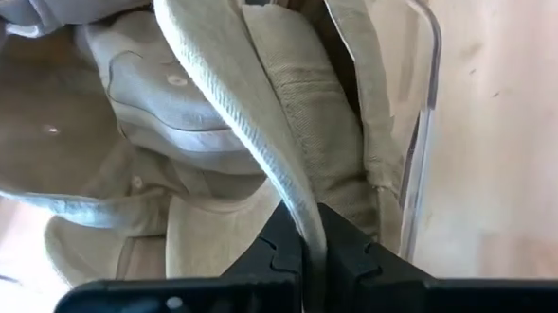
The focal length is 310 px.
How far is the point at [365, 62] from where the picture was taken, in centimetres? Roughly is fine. approx. 10 centimetres
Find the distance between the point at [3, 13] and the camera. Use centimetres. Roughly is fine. approx. 15 centimetres
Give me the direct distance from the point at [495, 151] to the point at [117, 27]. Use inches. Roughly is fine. approx. 9 inches
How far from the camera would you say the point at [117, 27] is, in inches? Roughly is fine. approx. 6 inches
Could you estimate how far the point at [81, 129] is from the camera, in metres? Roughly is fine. approx. 0.17 metres
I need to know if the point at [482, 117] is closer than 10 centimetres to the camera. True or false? false
